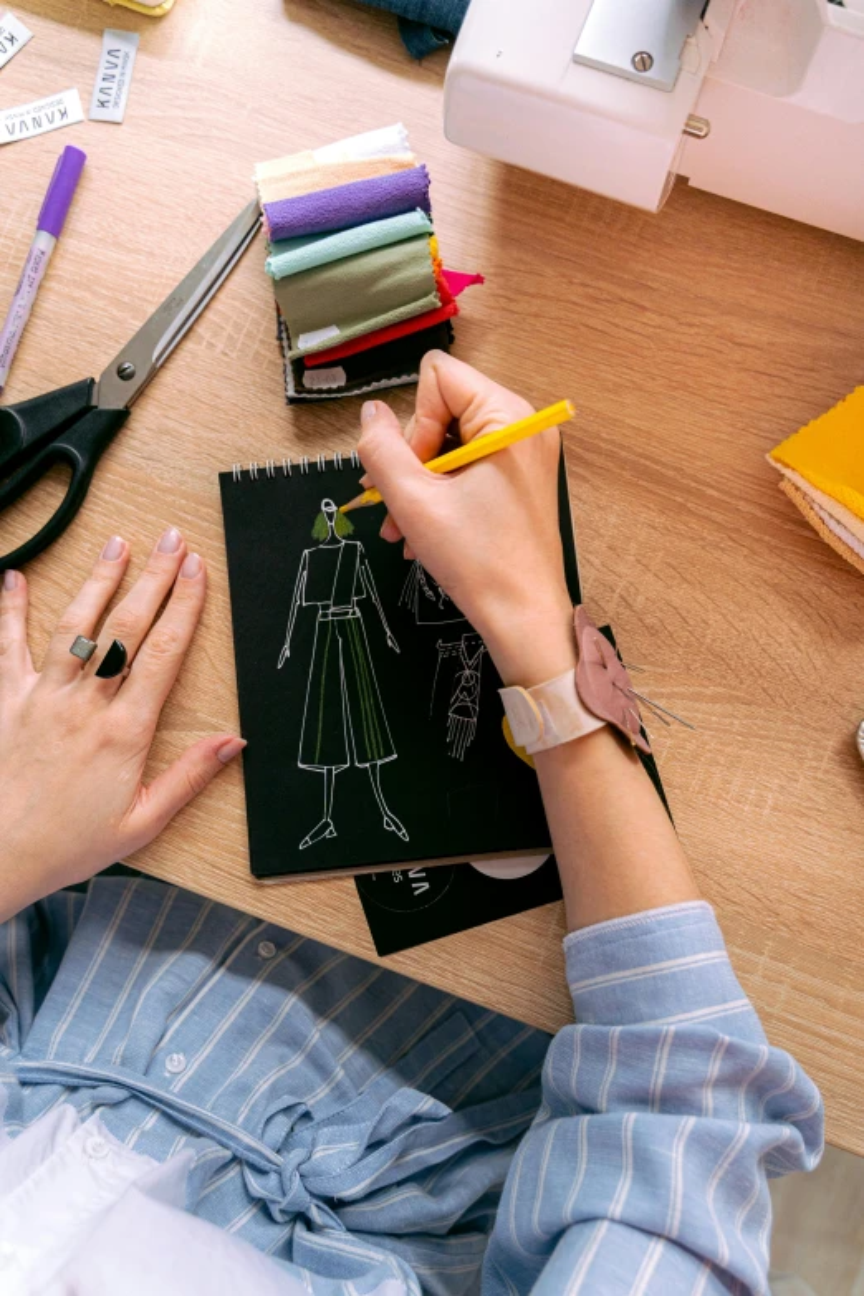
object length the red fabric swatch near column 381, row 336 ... 84mm.
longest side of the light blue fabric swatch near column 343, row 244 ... 85mm.
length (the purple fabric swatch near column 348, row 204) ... 84mm.
